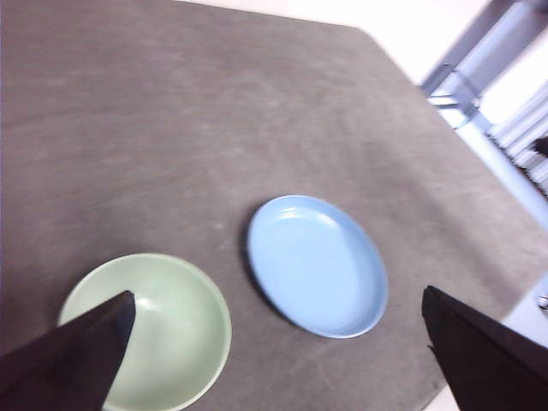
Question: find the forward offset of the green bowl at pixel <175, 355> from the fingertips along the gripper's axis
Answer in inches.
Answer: 7.5in.

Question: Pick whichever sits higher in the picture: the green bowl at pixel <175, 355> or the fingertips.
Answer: The fingertips.

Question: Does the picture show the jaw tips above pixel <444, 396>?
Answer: Yes.

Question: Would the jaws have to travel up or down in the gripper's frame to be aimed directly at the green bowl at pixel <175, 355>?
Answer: Down.

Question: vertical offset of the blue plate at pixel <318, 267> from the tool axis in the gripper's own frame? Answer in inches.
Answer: 7.2in down.

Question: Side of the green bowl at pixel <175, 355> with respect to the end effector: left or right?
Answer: Left.

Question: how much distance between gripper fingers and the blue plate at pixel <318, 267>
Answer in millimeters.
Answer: 393mm.

